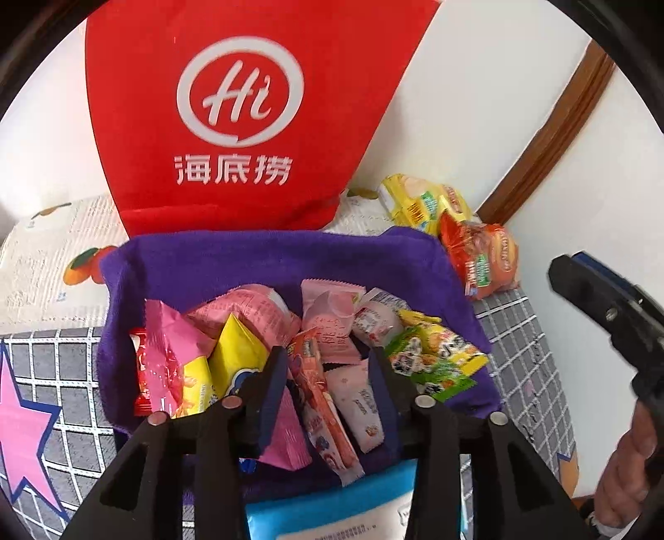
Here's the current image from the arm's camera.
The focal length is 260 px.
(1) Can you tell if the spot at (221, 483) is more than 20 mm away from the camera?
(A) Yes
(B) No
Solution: (A)
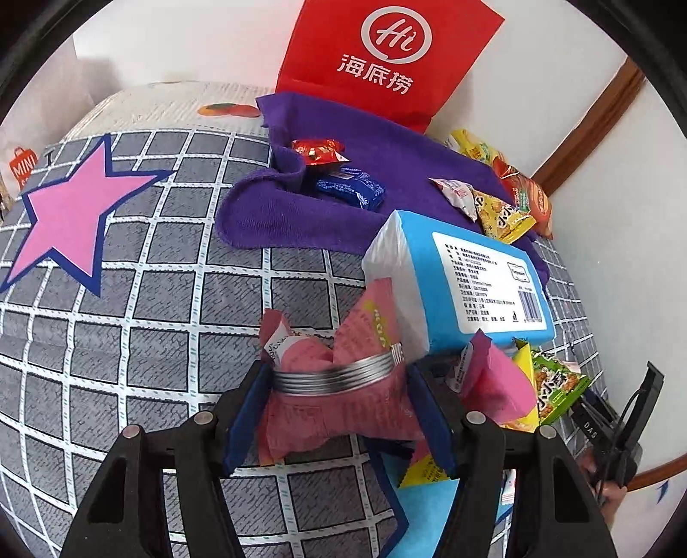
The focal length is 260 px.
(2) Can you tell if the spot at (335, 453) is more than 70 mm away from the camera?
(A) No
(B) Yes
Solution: (B)
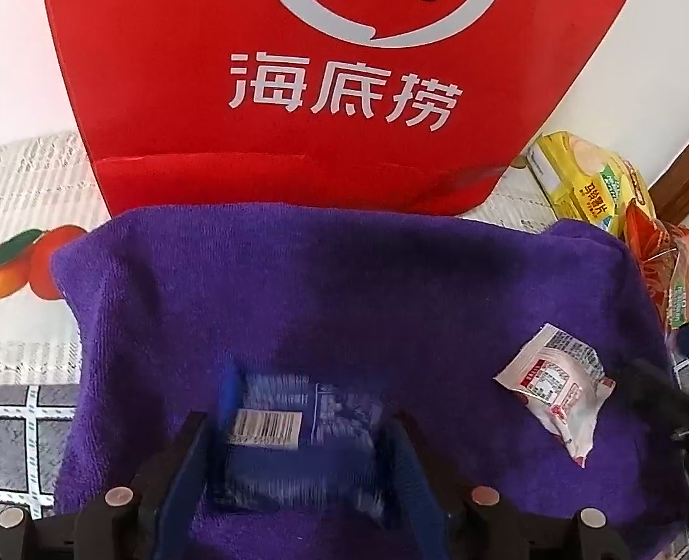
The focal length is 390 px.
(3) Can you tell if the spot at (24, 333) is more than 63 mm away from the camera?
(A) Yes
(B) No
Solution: (A)
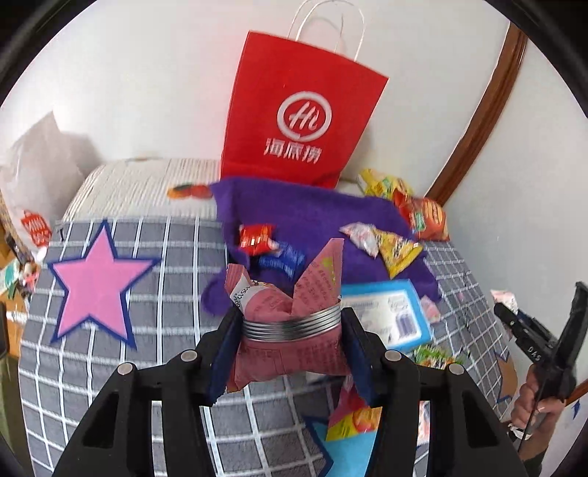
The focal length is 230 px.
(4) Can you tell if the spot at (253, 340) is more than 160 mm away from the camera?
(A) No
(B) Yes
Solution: (A)
